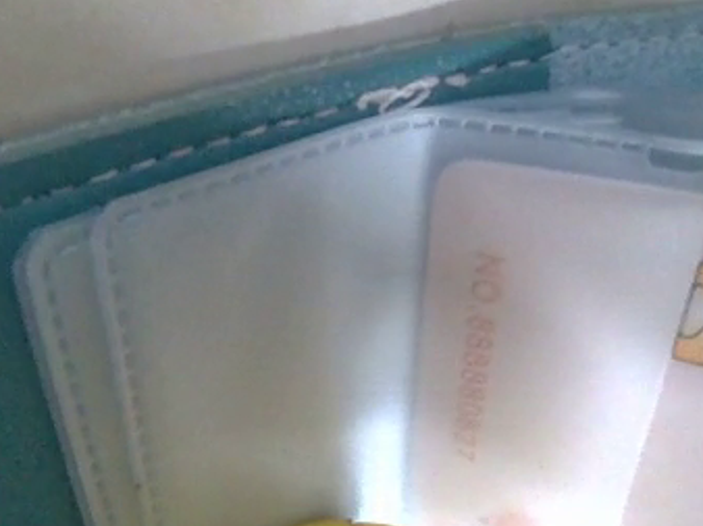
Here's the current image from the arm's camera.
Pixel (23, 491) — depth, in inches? Roughly 2.5 inches.
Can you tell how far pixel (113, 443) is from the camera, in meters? Looks like 0.065 meters.
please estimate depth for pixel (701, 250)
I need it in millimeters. Roughly 65 millimeters.
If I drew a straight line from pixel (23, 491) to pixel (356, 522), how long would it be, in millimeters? Estimated: 38 millimeters.
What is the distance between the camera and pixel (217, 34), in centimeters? Approximately 5.9 centimeters.
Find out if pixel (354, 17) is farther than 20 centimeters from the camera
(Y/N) N
